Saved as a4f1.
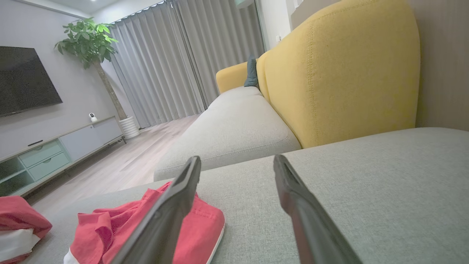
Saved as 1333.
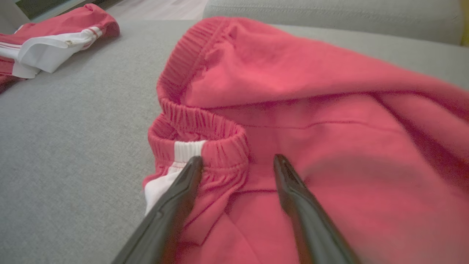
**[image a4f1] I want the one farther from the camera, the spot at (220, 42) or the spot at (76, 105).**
The spot at (220, 42).

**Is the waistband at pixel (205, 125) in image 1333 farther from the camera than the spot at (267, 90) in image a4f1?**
No.

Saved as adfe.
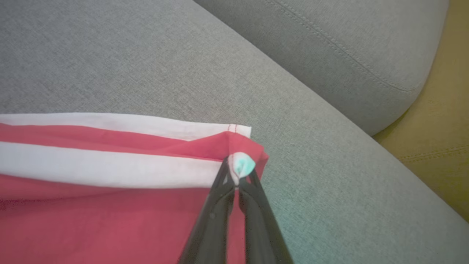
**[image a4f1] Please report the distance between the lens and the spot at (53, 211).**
1.39 metres.

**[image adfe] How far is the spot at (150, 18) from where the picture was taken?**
0.18 metres.

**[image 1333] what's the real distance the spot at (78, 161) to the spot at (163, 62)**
0.13 metres.

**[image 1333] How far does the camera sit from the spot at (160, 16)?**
1.35 metres.

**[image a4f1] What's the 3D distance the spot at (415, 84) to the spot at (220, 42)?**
3.46 metres.

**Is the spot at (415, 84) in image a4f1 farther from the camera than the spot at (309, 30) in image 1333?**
Yes.

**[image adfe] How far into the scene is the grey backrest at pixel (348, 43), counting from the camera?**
0.26 metres.

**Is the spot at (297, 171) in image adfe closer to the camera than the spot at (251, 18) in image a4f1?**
Yes.

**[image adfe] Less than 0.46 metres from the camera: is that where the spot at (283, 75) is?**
Yes.

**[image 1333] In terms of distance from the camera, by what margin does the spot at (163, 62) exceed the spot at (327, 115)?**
0.12 metres.

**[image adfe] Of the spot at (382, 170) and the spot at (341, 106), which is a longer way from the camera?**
The spot at (341, 106).

